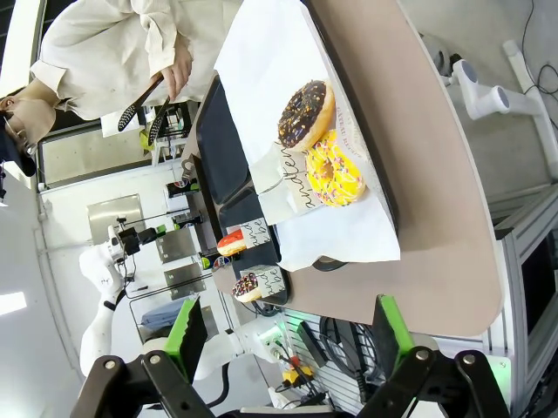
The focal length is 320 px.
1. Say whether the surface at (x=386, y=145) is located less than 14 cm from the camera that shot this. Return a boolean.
False
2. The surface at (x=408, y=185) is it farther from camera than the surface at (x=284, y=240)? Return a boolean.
False
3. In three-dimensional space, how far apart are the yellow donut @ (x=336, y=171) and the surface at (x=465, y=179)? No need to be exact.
Approx. 14 cm.
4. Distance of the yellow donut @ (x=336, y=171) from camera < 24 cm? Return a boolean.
False
